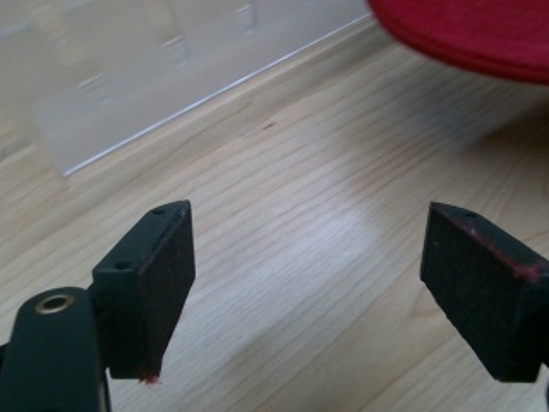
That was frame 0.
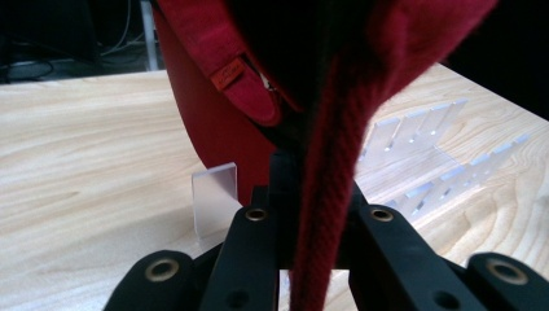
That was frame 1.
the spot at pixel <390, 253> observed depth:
0.061 m
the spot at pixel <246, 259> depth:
0.060 m
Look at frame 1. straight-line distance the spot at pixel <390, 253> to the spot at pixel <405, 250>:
0.004 m
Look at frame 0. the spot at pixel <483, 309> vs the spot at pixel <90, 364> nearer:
The spot at pixel <90, 364>
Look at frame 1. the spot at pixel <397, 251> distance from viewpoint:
0.061 m
